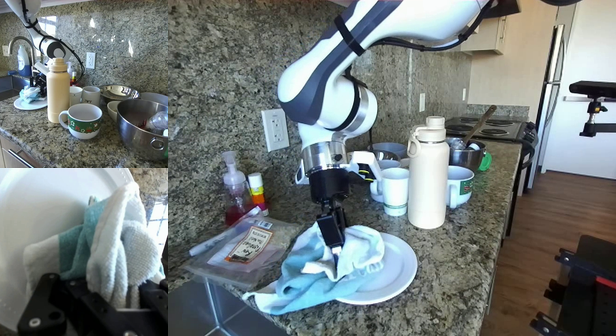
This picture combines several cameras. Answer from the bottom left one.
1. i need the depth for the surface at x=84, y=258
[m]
Around 0.120 m.
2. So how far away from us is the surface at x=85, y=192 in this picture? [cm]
Around 16.8 cm.
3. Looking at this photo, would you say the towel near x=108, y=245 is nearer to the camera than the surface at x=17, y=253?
Yes.
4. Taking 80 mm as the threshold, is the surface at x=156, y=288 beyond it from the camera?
Yes.
